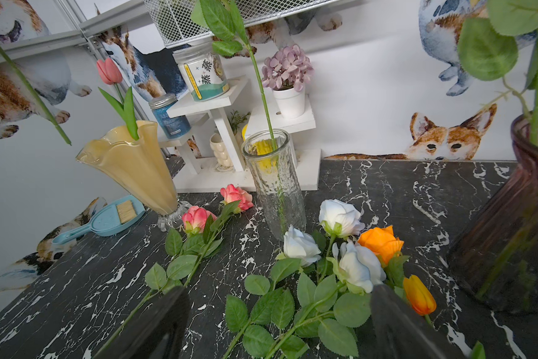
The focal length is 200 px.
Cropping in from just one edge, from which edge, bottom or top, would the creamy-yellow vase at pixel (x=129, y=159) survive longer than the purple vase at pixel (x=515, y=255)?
bottom
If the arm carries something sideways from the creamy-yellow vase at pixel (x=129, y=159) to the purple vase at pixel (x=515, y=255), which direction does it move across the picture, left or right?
right
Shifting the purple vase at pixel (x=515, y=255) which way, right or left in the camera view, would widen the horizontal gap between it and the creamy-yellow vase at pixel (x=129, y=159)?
right
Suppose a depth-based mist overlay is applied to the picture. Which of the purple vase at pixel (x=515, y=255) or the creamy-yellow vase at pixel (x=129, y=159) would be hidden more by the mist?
the creamy-yellow vase
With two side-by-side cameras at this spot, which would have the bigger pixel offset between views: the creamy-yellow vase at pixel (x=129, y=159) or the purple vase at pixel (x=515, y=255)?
the purple vase
